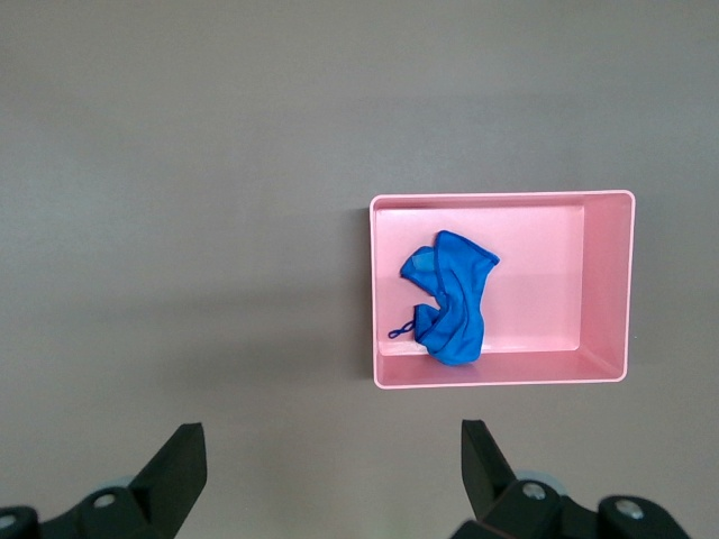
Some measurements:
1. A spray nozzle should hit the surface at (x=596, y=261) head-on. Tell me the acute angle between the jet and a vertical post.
82°.
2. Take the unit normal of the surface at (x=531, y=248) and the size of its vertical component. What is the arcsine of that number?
90°.
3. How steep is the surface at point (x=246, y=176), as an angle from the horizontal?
0°.
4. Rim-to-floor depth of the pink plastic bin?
89 millimeters.
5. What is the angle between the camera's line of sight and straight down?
7°.
